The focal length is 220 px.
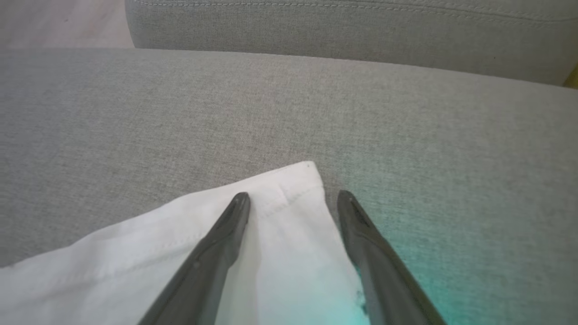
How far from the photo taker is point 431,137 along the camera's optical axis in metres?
0.107

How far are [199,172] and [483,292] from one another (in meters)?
0.130

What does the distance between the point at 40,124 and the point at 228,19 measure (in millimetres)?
199

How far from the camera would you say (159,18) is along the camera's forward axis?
0.252 metres

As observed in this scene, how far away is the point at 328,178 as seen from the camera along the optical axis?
103 mm

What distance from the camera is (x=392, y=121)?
4.45 inches

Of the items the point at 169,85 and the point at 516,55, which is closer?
the point at 169,85

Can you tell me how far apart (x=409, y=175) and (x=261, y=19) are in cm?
23.1

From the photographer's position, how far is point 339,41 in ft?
0.761

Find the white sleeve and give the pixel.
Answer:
(289, 234)

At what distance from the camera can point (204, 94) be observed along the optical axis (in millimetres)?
133

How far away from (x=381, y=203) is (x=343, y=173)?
2.1 centimetres

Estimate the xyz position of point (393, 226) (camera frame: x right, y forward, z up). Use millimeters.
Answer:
(43, 91, -19)

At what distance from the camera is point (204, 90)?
0.134 m

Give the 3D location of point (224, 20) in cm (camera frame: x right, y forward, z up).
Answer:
(-7.1, 24.0, 17.7)

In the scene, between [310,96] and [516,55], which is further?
[516,55]

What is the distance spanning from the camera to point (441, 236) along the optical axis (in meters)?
0.088

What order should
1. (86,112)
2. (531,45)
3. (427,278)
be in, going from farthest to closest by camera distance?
(531,45) > (86,112) > (427,278)
